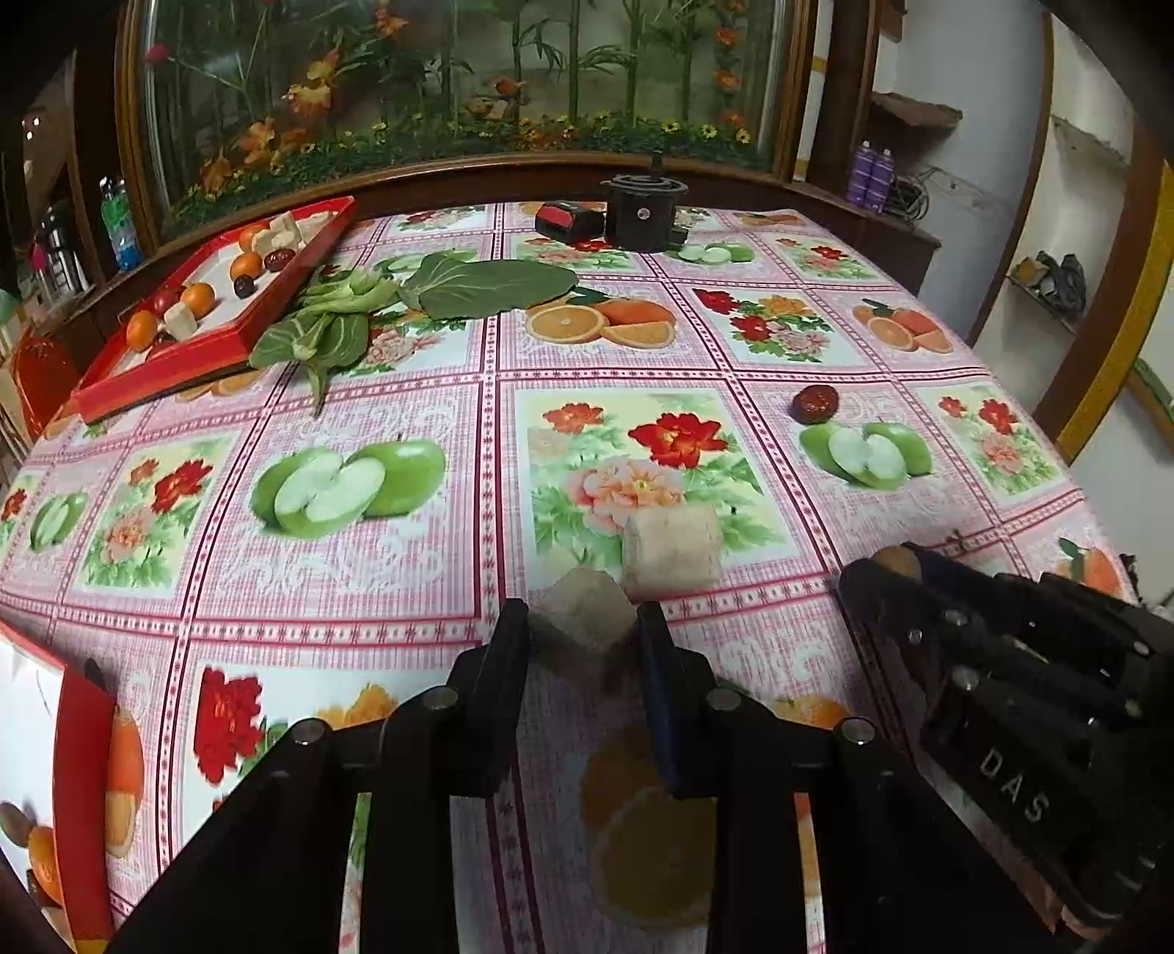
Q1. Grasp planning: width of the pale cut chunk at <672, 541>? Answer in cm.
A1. 2.9

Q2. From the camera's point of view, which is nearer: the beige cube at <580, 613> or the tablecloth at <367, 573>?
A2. beige cube

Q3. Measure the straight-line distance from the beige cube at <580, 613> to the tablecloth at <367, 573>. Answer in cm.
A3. 7.7

